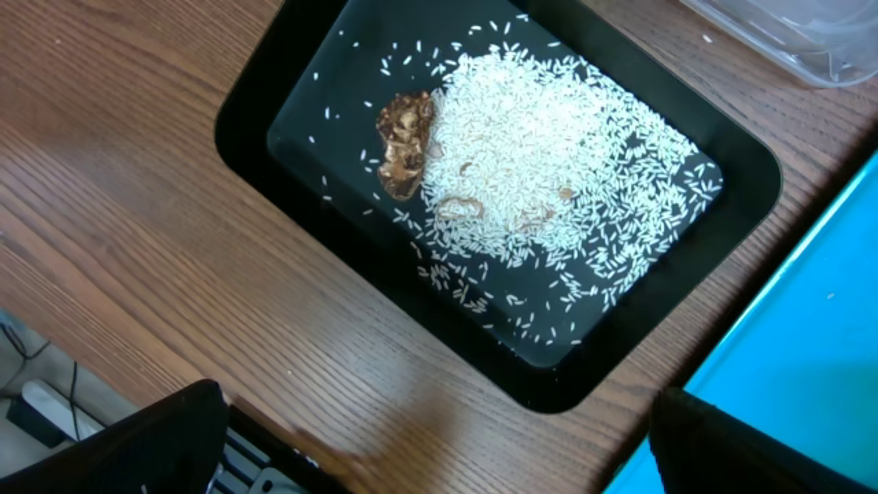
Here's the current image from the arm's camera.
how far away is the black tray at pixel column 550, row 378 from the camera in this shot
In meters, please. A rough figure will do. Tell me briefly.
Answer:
Roughly 0.29 metres from the viewpoint.
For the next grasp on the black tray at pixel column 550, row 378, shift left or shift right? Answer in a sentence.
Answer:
I'm going with right.
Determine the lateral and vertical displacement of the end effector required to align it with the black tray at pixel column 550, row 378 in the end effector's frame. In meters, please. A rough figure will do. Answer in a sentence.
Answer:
It's 0.07 metres right and 0.13 metres down.
